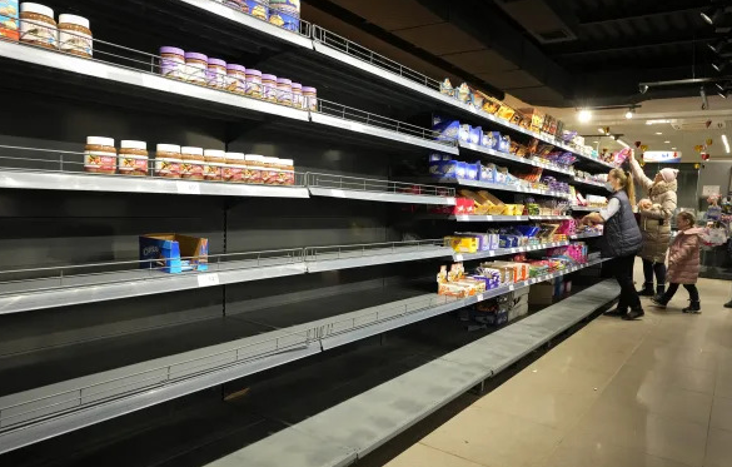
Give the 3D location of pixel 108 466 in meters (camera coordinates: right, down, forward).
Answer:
(-1.05, 0.95, 1.97)

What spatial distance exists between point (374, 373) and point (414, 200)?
3.74 ft

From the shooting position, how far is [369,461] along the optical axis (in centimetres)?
235

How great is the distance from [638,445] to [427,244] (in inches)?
72.4

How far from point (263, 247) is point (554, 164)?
3764 mm

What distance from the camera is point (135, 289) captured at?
1.62 metres

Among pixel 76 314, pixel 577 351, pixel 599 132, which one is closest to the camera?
pixel 76 314

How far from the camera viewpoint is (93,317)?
2094 mm

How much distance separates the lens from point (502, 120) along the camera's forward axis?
390 centimetres

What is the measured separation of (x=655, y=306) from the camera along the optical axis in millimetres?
6182

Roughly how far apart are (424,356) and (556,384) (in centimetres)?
101

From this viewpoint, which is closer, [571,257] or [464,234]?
[464,234]

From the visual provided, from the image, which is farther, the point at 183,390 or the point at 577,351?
the point at 577,351

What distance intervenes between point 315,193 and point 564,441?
6.42 feet

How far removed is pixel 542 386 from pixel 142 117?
3052mm

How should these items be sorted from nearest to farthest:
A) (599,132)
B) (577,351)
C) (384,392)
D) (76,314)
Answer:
1. (76,314)
2. (384,392)
3. (577,351)
4. (599,132)

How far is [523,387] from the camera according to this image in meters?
3.31

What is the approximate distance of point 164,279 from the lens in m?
1.71

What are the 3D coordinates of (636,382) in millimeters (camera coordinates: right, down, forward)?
(2077, 1143, 3466)

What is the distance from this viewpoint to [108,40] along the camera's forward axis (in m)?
2.03

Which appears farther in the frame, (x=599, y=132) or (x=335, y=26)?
(x=599, y=132)

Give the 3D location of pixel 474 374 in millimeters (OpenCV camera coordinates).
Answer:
(696, 901, 2935)

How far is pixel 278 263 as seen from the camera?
2.20 metres
